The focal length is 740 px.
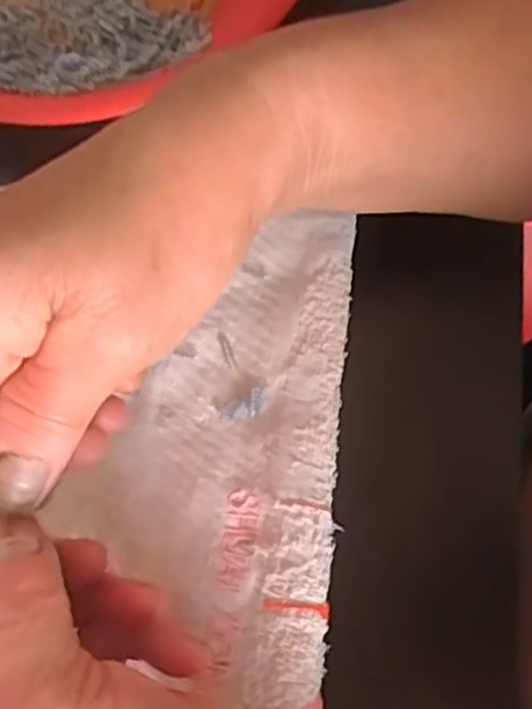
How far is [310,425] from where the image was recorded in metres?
0.281

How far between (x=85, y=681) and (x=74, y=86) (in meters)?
0.258

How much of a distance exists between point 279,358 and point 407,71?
0.112 m

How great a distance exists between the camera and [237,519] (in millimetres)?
273

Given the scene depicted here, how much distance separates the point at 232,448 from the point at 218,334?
0.158 ft

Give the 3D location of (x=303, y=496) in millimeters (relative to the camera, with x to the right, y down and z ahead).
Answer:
(14, 53, 268)

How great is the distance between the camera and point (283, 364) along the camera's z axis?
0.294 metres

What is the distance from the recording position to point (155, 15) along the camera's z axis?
1.220 feet

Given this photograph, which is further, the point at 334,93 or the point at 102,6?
the point at 102,6

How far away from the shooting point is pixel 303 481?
27.0 cm

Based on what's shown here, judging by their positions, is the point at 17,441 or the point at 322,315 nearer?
the point at 17,441

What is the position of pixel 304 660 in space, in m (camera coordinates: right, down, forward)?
(0.014, 0.108, 0.246)

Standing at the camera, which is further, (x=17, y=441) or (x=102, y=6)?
(x=102, y=6)

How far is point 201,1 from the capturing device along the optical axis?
1.242 ft

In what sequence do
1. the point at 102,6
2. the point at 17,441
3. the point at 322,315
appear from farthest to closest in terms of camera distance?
the point at 102,6
the point at 322,315
the point at 17,441

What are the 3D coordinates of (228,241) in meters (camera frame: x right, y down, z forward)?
(-0.009, -0.028, 0.205)

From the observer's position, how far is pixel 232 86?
206 millimetres

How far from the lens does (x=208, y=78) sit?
211 mm

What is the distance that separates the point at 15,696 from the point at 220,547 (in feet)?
0.370

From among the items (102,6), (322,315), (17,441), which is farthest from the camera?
(102,6)

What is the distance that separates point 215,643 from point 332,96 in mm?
183

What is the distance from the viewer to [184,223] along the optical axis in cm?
19.3

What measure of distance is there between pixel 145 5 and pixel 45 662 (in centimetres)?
30.5
